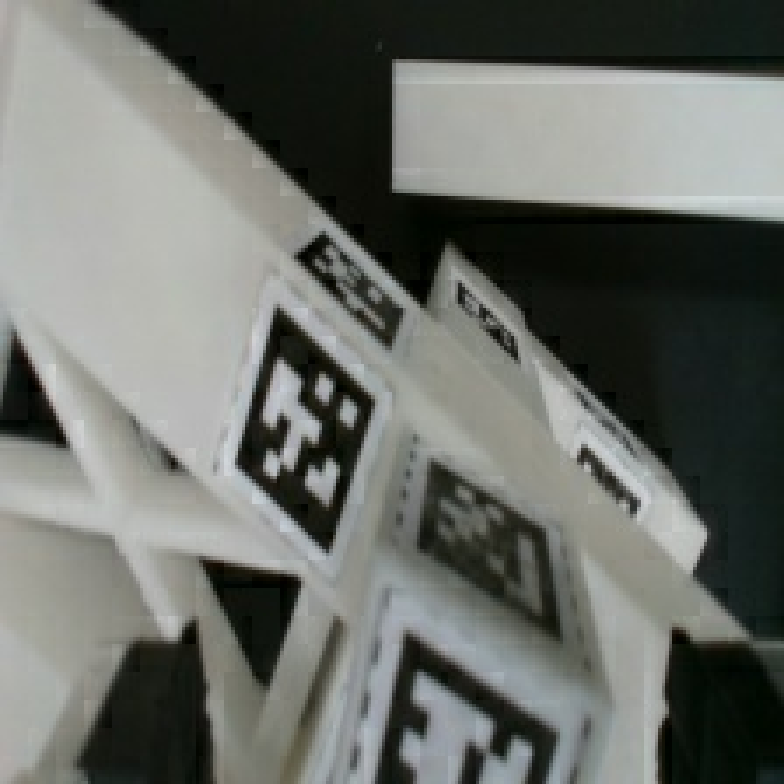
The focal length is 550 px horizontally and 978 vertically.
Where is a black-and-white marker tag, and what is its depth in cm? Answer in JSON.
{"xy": [306, 425], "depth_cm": 9.5}
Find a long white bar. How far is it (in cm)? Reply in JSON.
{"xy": [600, 138], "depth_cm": 14.8}
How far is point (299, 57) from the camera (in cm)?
18.4
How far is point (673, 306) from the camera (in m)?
0.181
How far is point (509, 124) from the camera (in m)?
0.149
